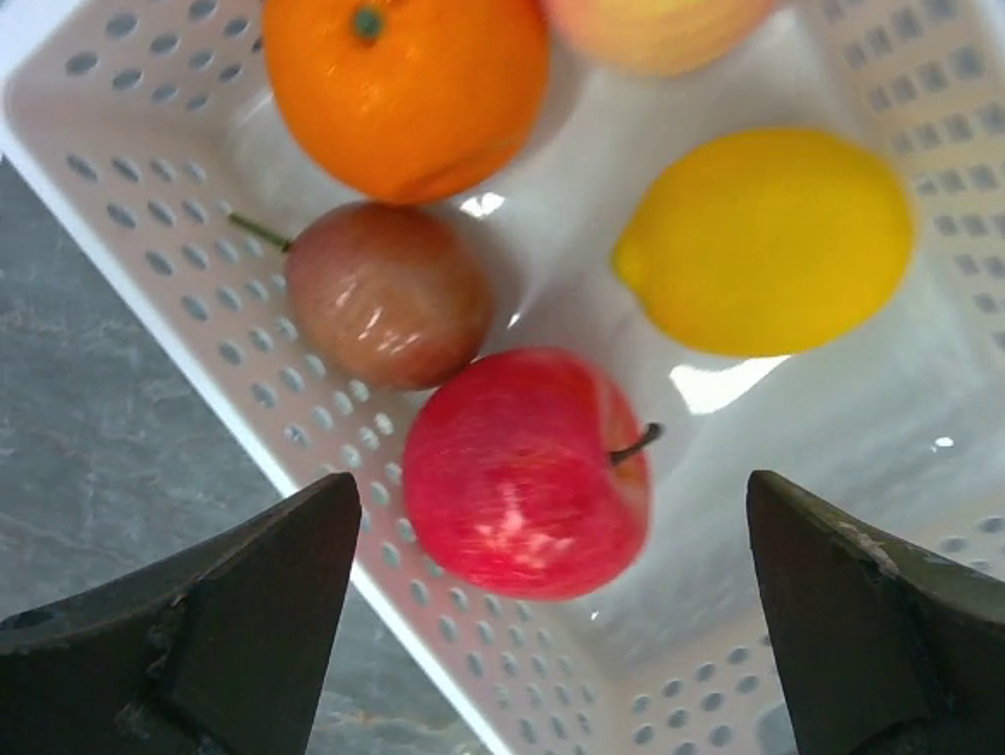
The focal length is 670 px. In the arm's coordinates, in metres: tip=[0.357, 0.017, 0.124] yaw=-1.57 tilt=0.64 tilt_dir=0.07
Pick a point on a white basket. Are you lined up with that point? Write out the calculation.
White basket: pixel (566, 711)
Where the gripper would land if lowered vertically: (556, 443)
Offset right in the picture ≈ 0.001 m
Offset up in the picture ≈ -0.115 m
Picture right, in the arm's axes = (cos(yaw), sin(yaw)) = (cos(-1.57), sin(-1.57)) = (0.001, -1.000)
Picture up, in the arm's axes = (-sin(yaw), cos(yaw)) = (1.000, 0.001)
Move = offset right × picture right + offset up × picture up = 0.001 × (0.001, -1.000) + (-0.115) × (1.000, 0.001) = (-0.115, -0.001) m
New position = tip + move = (0.357, 0.017) + (-0.115, -0.001) = (0.242, 0.016) m
Length of the move = √((-0.115)² + (-0.001)²) = 0.115 m
Lined up (within 0.02 m)? 0.115 ≥ 0.02, so no
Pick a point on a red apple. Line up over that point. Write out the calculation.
Red apple: pixel (523, 474)
Where the gripper would land if lowered vertically: (556, 443)
Offset right in the picture ≈ -0.009 m
Offset up in the picture ≈ -0.008 m
Picture right, in the arm's axes = (cos(yaw), sin(yaw)) = (cos(-1.57), sin(-1.57)) = (0.001, -1.000)
Picture up, in the arm's axes = (-sin(yaw), cos(yaw)) = (1.000, 0.001)
Move = offset right × picture right + offset up × picture up = -0.009 × (0.001, -1.000) + (-0.008) × (1.000, 0.001) = (-0.008, 0.009) m
New position = tip + move = (0.357, 0.017) + (-0.008, 0.009) = (0.349, 0.026) m
Length of the move = √((-0.008)² + 0.009²) = 0.012 m
Already lined up (within 0.02 m)? 0.012 < 0.02, so yes
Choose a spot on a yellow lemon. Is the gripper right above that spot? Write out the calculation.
Yellow lemon: pixel (764, 242)
Where the gripper would land if lowered vertically: (556, 443)
Offset right in the picture ≈ 0.058 m
Offset up in the picture ≈ 0.051 m
Picture right, in the arm's axes = (cos(yaw), sin(yaw)) = (cos(-1.57), sin(-1.57)) = (0.001, -1.000)
Picture up, in the arm's axes = (-sin(yaw), cos(yaw)) = (1.000, 0.001)
Move = offset right × picture right + offset up × picture up = 0.058 × (0.001, -1.000) + 0.051 × (1.000, 0.001) = (0.051, -0.058) m
New position = tip + move = (0.357, 0.017) + (0.051, -0.058) = (0.408, -0.041) m
Length of the move = √(0.051² + (-0.058)²) = 0.077 m
Lined up (within 0.02 m)? 0.077 ≥ 0.02, so no
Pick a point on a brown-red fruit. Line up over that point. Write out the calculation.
Brown-red fruit: pixel (386, 294)
Where the gripper would land if lowered vertically: (556, 443)
Offset right in the picture ≈ -0.049 m
Offset up in the picture ≈ 0.038 m
Picture right, in the arm's axes = (cos(yaw), sin(yaw)) = (cos(-1.57), sin(-1.57)) = (0.001, -1.000)
Picture up, in the arm's axes = (-sin(yaw), cos(yaw)) = (1.000, 0.001)
Move = offset right × picture right + offset up × picture up = -0.049 × (0.001, -1.000) + 0.038 × (1.000, 0.001) = (0.038, 0.049) m
New position = tip + move = (0.357, 0.017) + (0.038, 0.049) = (0.395, 0.066) m
Length of the move = √(0.038² + 0.049²) = 0.062 m
Already lined up (within 0.02 m)? 0.062 ≥ 0.02, so no
